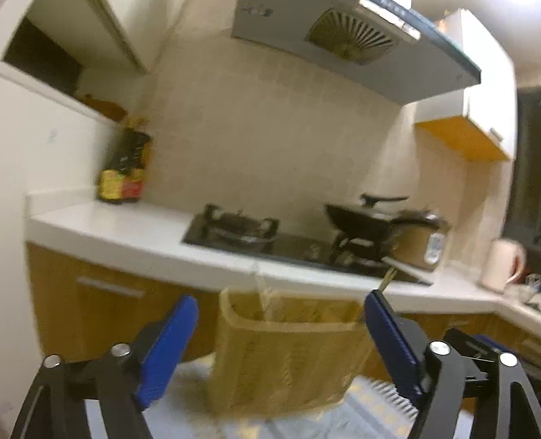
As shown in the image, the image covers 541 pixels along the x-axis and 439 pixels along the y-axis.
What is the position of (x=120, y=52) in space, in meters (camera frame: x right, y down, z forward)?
(-0.522, -0.580, 0.665)

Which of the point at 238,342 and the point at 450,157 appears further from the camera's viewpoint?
the point at 450,157

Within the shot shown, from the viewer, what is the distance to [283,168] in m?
1.069

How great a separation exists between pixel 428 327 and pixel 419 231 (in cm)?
49.0

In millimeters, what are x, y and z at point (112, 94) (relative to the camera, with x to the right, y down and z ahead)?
(-648, -515, 843)

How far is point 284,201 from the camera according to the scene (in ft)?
3.578

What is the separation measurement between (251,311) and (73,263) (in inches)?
15.04

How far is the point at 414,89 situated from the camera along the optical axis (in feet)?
3.136

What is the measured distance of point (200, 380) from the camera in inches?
11.62

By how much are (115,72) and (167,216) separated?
0.697 metres

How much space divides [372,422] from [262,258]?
39.9cm

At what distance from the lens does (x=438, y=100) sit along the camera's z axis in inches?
39.35

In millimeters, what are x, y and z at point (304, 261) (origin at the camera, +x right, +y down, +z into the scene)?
(78, 98, 607)

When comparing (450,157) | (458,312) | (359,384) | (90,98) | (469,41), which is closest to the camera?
(359,384)

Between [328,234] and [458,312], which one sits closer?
[458,312]

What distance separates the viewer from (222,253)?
21.11 inches

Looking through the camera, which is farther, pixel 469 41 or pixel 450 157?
pixel 450 157

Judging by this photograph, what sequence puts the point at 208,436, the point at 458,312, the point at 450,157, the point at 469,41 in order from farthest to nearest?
the point at 450,157 → the point at 469,41 → the point at 458,312 → the point at 208,436

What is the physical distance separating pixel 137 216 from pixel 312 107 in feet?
2.689

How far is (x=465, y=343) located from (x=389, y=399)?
256mm

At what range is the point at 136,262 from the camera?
0.425m

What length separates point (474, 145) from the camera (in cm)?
105.6

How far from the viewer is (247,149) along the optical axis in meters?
1.026
